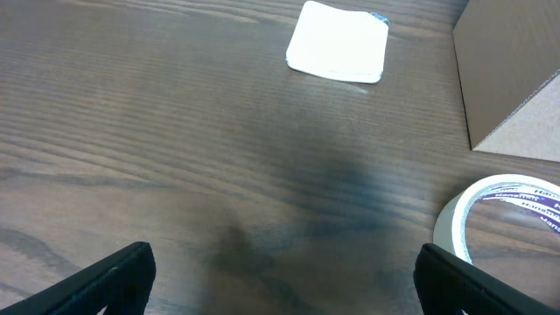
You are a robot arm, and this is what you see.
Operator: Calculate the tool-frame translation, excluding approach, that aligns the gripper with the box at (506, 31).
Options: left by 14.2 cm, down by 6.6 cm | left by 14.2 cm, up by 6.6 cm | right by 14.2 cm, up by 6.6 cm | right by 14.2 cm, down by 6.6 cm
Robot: right by 14.2 cm, up by 6.6 cm
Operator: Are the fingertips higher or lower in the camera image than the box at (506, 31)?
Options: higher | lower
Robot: lower
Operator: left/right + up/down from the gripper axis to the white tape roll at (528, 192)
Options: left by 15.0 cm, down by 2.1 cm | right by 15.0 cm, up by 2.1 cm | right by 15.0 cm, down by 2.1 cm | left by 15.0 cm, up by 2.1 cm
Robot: right by 15.0 cm, down by 2.1 cm
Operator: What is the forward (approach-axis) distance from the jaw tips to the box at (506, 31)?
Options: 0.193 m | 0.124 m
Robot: 0.124 m
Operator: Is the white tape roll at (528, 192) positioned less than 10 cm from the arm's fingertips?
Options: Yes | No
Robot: No
